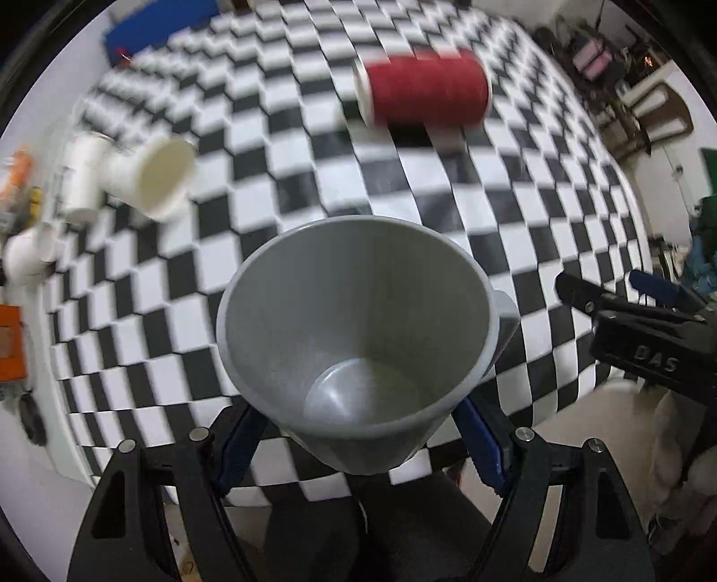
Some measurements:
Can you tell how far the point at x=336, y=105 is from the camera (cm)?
25.2 centimetres.

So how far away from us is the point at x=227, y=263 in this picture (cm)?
22.8 centimetres.

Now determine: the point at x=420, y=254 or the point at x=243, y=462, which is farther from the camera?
The point at x=420, y=254.

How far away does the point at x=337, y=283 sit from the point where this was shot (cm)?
12.2 centimetres.

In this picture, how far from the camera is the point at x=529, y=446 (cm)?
6.4 centimetres.

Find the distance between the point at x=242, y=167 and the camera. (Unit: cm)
23.6 centimetres.

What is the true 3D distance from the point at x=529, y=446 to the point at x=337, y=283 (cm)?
10.0 centimetres.

